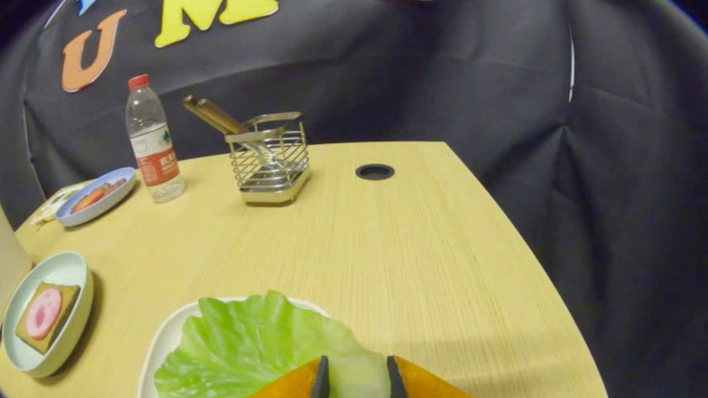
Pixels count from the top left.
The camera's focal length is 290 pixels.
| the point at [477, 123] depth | 0.664 metres. |
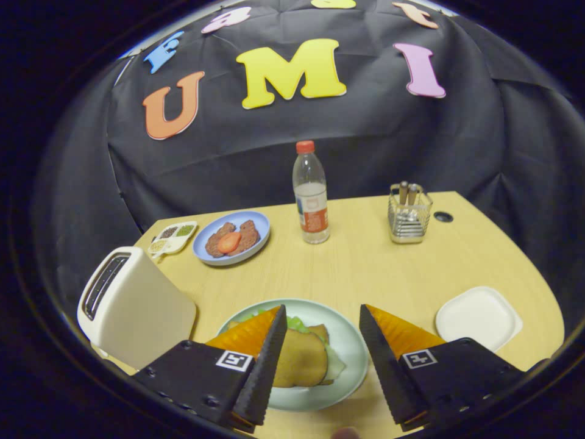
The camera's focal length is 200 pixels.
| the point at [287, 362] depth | 0.166 metres. |
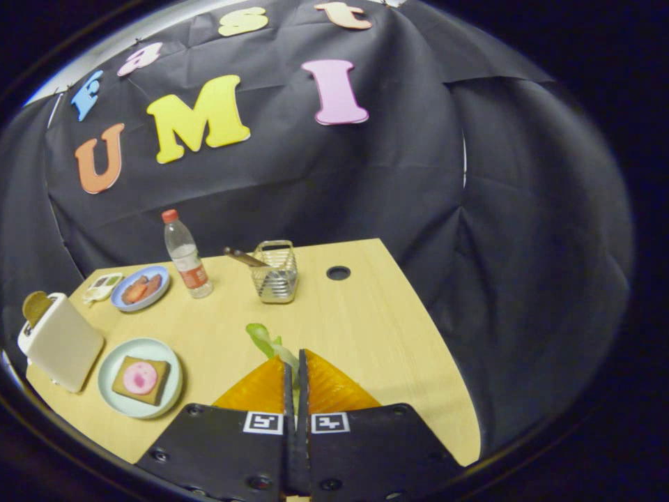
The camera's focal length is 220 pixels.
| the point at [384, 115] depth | 0.600 metres. |
